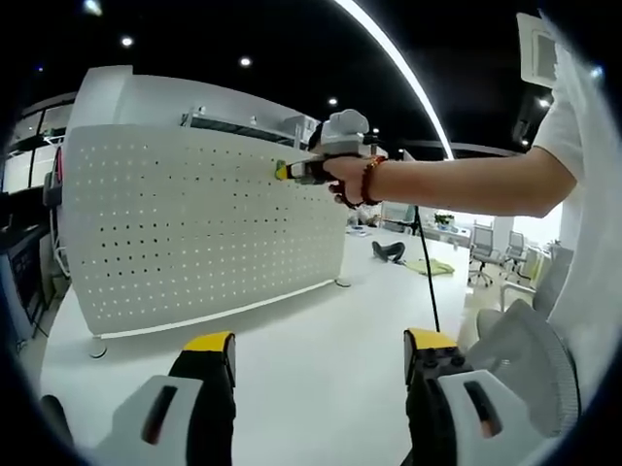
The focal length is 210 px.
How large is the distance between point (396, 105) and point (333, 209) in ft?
12.442

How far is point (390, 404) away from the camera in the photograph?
0.210 m

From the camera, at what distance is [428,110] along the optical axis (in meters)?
2.356

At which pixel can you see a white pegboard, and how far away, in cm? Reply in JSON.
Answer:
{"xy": [193, 223], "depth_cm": 32.0}

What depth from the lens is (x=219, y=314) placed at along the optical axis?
0.387m

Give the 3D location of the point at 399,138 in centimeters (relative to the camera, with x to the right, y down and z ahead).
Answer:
(224.2, -265.4, 472.2)

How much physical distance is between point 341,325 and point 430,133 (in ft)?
17.047

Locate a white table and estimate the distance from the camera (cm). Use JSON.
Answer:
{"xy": [321, 341], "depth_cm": 36.3}

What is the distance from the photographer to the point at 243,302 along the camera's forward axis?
0.430 metres

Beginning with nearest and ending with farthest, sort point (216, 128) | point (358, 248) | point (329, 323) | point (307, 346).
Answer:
point (307, 346), point (329, 323), point (358, 248), point (216, 128)

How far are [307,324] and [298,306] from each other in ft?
0.265

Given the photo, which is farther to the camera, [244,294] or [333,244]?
[333,244]

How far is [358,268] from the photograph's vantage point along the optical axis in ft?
2.670

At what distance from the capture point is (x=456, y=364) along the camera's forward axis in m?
0.061

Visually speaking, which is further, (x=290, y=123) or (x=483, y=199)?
(x=290, y=123)

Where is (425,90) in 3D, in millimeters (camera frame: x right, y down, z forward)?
(1432, -1927, 1899)

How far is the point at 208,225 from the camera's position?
0.341 metres

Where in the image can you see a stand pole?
[429, 268]

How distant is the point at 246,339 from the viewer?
33.8 centimetres

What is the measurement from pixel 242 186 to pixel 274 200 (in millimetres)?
84
